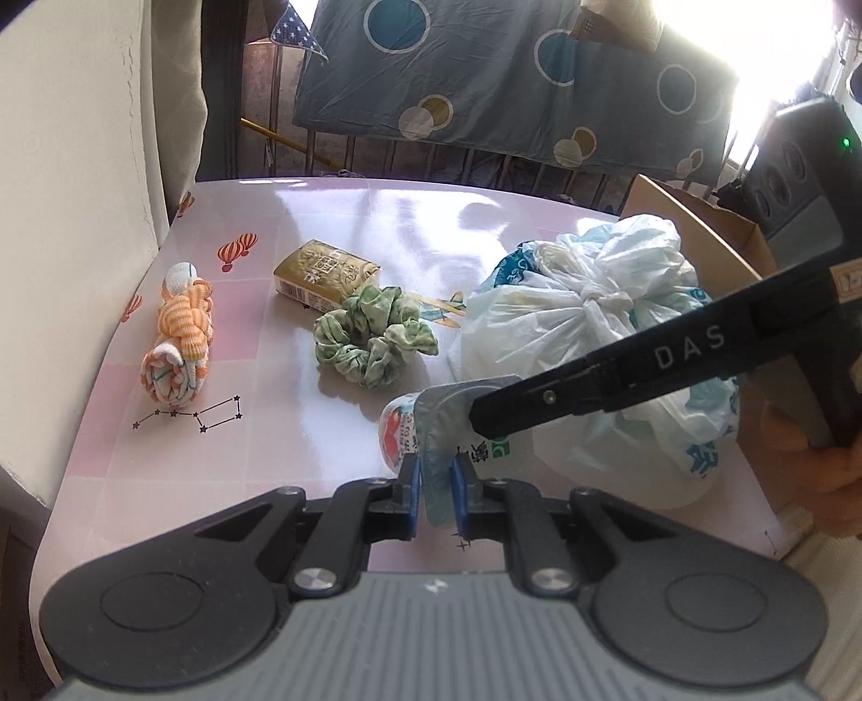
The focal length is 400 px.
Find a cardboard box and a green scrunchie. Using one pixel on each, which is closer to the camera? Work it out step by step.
Cardboard box: pixel (695, 227), depth ≈ 32.0 cm
Green scrunchie: pixel (375, 343), depth ≈ 26.1 cm
Comparison: 26.1 < 32.0
Closer to the camera: green scrunchie
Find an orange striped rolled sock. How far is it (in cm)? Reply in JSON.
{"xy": [181, 345], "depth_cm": 21.9}
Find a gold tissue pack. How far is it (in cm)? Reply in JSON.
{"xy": [326, 275], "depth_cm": 30.5}
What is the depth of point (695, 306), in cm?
24.8
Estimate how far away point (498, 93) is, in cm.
115.4
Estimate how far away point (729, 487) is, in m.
0.244
